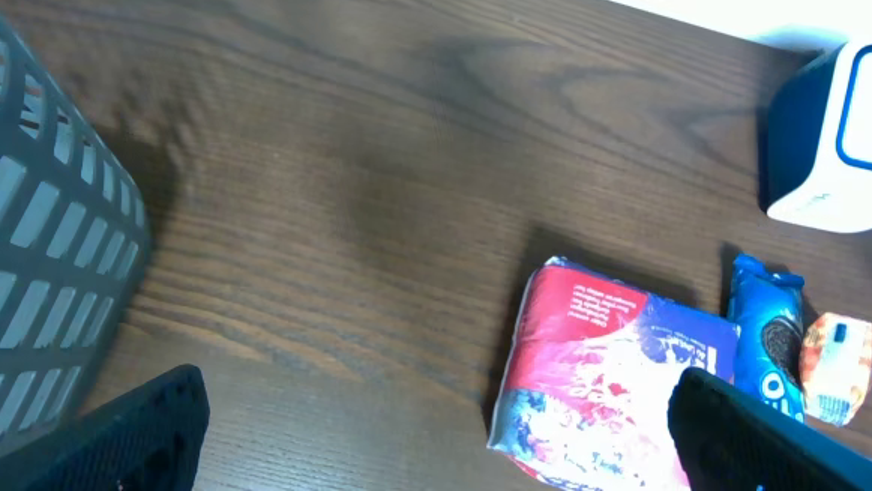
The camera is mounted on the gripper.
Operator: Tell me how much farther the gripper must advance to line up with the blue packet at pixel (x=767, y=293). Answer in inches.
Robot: approx. 8.6 inches
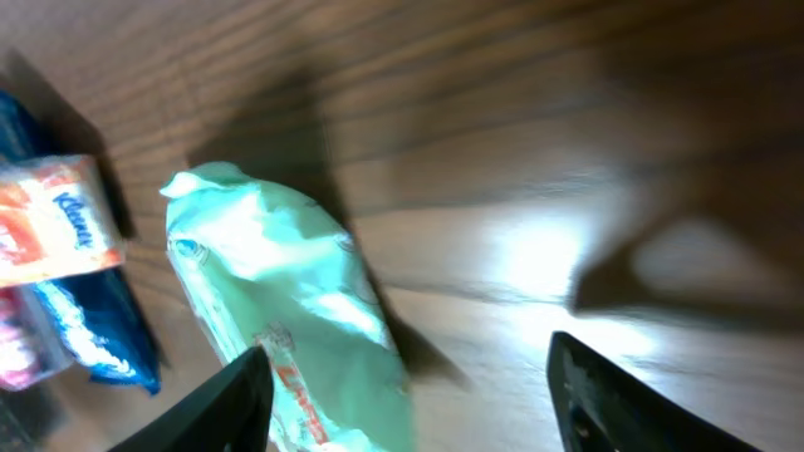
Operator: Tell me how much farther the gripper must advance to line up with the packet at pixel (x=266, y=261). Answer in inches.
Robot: approx. 1.3 inches
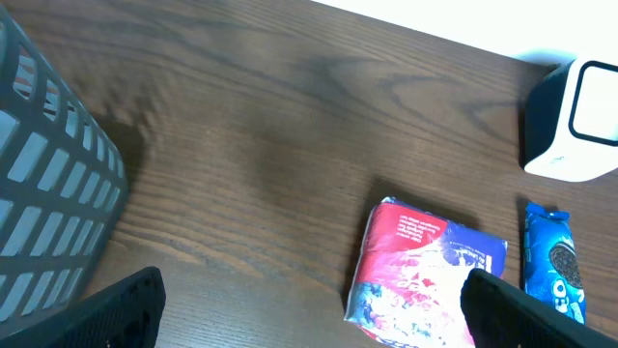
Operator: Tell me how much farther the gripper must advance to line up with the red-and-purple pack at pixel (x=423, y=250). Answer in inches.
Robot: approx. 6.0 inches
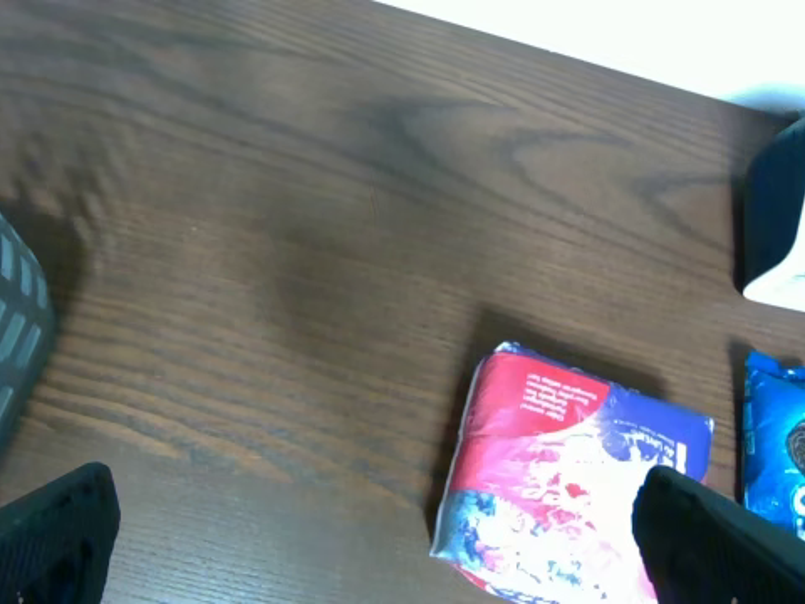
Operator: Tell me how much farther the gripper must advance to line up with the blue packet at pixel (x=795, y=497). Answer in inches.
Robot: approx. 6.6 inches
